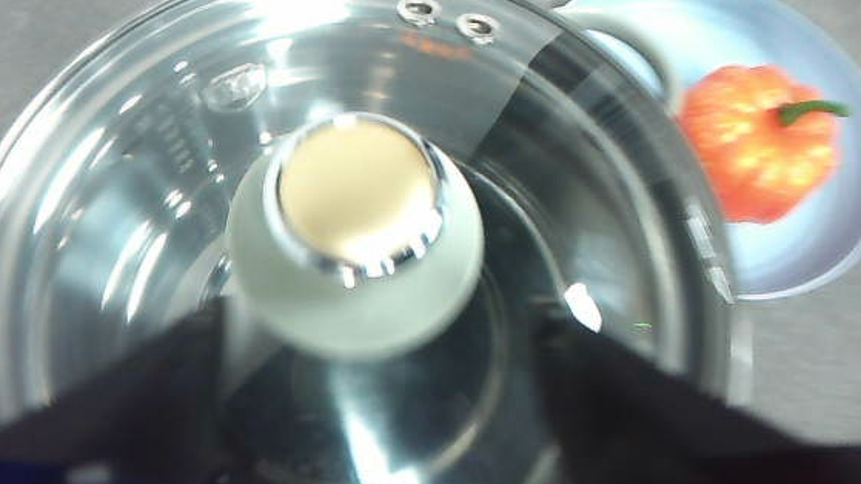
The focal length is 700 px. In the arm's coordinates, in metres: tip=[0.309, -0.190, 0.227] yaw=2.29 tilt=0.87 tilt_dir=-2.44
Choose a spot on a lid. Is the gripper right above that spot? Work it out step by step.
Lid: pixel (379, 157)
Going straight down, the gripper lands at: (372, 468)
Offset right in the picture ~ 0.000 m
Offset up in the picture ~ 0.048 m
Picture right, in the arm's axes = (cos(yaw), sin(yaw)) = (cos(2.29), sin(2.29)) = (-0.659, 0.752)
Picture up, in the arm's axes = (-sin(yaw), cos(yaw)) = (-0.752, -0.659)
Move = offset right * picture right + offset up * picture up = 0.000 * (-0.659, 0.752) + 0.048 * (-0.752, -0.659) = (-0.036, -0.032) m
Target = tip + move = (0.309, -0.190) + (-0.036, -0.032) = (0.273, -0.222) m
Distance to move = sqrt((-0.036)**2 + (-0.032)**2) = 0.048 m
Lined up (within 0.02 m)? 0.048 >= 0.02, so no
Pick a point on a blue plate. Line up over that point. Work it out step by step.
Blue plate: pixel (715, 23)
Going straight down, the gripper lands at: (372, 468)
Offset right in the picture ~ 0.216 m
Offset up in the picture ~ 0.259 m
Picture right, in the arm's axes = (cos(yaw), sin(yaw)) = (cos(2.29), sin(2.29)) = (-0.659, 0.752)
Picture up, in the arm's axes = (-sin(yaw), cos(yaw)) = (-0.752, -0.659)
Move = offset right * picture right + offset up * picture up = 0.216 * (-0.659, 0.752) + 0.259 * (-0.752, -0.659) = (-0.337, -0.008) m
Target = tip + move = (0.309, -0.190) + (-0.337, -0.008) = (-0.028, -0.198) m
Distance to move = sqrt((-0.337)**2 + (-0.008)**2) = 0.337 m
Lined up before moving (within 0.02 m)? 0.337 >= 0.02, so no
